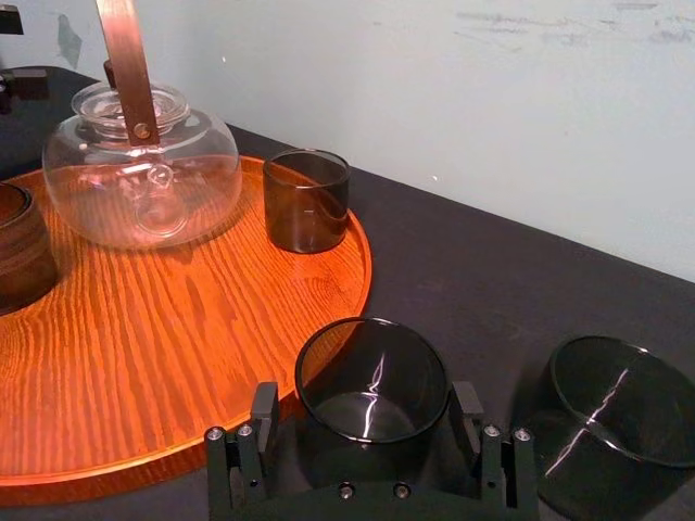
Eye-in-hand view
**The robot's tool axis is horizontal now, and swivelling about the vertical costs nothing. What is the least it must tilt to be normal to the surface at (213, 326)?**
89 degrees.

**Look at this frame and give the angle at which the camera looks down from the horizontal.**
36 degrees.

